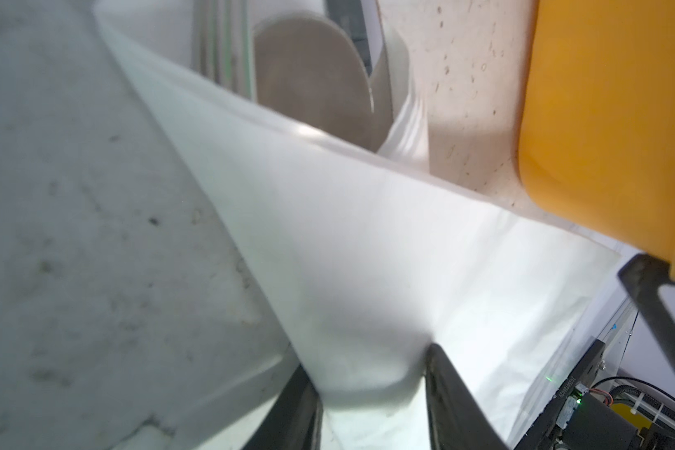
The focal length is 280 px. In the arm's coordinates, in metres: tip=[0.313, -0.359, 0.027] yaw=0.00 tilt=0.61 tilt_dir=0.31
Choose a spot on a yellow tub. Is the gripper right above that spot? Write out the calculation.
Yellow tub: pixel (652, 96)
Where the gripper would land: (355, 337)
Error right in the picture ≈ 0.082 m
Error up in the picture ≈ 0.080 m
Picture right, in the arm's axes = (cos(yaw), sin(yaw)) = (cos(0.00), sin(0.00)) = (1.000, 0.000)
Picture up, in the arm's axes = (-sin(yaw), cos(yaw)) = (0.000, 1.000)
Move = error right × picture right + error up × picture up = 0.082 × (1.000, 0.000) + 0.080 × (0.000, 1.000) = (0.082, 0.080) m
New position = tip + move = (0.313, -0.359) + (0.082, 0.080) = (0.395, -0.279) m
Distance to move = √(0.082² + 0.080²) = 0.115 m
Lined up (within 0.02 m)? 0.115 ≥ 0.02, so no
